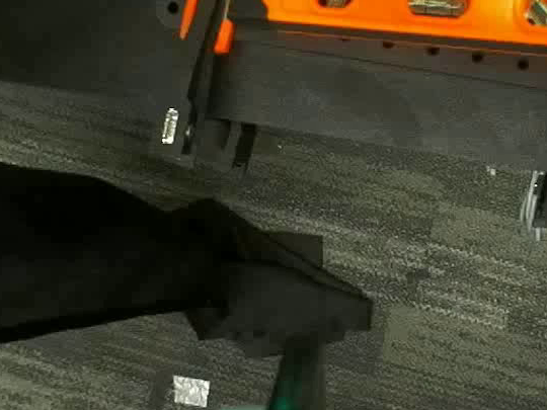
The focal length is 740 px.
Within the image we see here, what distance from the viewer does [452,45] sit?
399mm

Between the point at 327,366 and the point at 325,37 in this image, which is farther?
the point at 327,366

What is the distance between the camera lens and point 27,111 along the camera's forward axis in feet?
4.531

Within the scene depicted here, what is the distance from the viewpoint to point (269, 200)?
4.183ft

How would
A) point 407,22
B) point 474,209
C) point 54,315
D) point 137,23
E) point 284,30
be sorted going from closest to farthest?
1. point 407,22
2. point 284,30
3. point 137,23
4. point 54,315
5. point 474,209

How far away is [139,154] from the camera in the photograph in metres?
1.331

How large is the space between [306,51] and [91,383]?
108.9cm

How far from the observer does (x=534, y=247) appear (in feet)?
3.821

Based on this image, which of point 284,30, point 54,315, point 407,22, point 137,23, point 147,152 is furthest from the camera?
point 147,152

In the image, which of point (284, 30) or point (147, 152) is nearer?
point (284, 30)

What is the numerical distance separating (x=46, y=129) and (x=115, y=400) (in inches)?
19.43

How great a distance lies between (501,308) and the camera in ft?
3.884

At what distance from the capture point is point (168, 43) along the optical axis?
465mm

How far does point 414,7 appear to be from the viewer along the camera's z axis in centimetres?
39.7

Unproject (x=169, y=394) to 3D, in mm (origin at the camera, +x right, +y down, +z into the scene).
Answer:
(-182, 339, 1346)

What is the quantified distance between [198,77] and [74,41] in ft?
0.324

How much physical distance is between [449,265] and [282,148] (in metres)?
0.341

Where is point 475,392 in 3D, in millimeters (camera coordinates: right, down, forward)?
(340, 317, 1204)

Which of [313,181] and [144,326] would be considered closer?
[313,181]

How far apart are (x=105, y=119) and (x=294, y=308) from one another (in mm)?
458

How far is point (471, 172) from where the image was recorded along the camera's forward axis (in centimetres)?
118.5

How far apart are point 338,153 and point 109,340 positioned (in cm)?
53.2

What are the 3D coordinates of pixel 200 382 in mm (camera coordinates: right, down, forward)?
(-128, 315, 1330)
